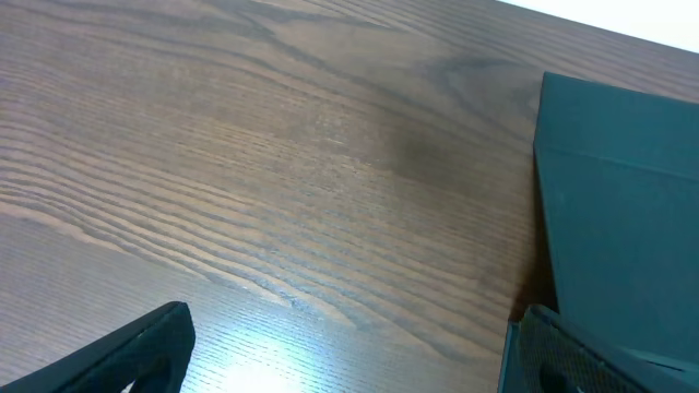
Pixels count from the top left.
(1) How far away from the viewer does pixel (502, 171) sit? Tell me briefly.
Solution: The camera sees pixel (502, 171) at a depth of 13.1 inches.
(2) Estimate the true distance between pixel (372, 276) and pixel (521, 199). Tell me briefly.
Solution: The 3D distance between pixel (372, 276) and pixel (521, 199) comes to 6.1 inches.
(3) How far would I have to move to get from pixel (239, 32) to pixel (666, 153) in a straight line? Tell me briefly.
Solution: Between pixel (239, 32) and pixel (666, 153), the distance is 17.1 inches.
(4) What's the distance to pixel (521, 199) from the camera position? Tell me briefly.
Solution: The z-distance from the camera to pixel (521, 199) is 12.9 inches.
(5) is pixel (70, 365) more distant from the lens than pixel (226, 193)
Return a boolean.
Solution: False
